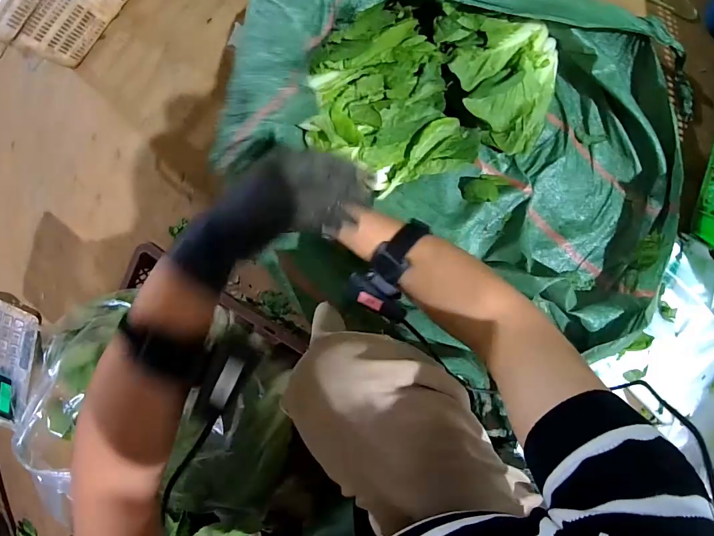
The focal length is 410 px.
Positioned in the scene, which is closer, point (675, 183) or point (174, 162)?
point (675, 183)

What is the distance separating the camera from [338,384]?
29.7cm

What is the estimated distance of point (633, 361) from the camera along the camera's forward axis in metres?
0.64

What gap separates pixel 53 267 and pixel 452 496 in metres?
1.03

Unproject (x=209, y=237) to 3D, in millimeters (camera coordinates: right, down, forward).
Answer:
(-93, -19, 248)

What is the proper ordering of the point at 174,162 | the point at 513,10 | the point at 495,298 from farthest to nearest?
the point at 174,162, the point at 513,10, the point at 495,298

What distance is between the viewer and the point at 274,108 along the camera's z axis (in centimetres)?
40.9

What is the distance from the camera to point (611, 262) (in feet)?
2.15

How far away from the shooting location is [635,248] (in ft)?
2.04

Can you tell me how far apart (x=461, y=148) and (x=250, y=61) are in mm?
394

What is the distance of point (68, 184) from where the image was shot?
2.701ft

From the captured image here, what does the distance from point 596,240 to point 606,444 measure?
22.49 inches

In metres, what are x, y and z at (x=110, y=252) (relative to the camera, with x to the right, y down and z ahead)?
(-0.549, -0.025, 0.795)

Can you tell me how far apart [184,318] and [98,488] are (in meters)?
0.13

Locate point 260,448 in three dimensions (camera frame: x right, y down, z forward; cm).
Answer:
(-11.7, 22.5, 46.3)

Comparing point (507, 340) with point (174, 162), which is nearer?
point (507, 340)

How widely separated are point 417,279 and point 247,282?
1.501 ft

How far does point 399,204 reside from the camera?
0.69 meters

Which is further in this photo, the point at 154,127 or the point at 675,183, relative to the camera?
the point at 154,127

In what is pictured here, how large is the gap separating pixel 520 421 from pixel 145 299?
0.907 feet

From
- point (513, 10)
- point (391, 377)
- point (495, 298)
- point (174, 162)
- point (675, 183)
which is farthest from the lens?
point (174, 162)

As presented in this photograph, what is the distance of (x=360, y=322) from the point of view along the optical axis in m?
0.65

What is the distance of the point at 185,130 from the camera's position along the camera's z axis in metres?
0.76
